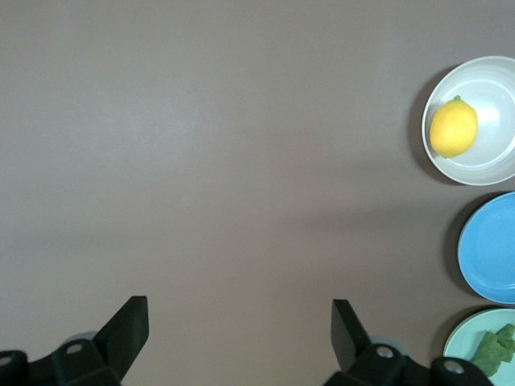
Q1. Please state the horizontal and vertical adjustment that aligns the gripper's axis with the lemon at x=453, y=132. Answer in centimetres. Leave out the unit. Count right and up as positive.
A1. (29.3, 13.1)

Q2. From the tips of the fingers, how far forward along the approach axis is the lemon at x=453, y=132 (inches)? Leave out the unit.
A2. 11.9

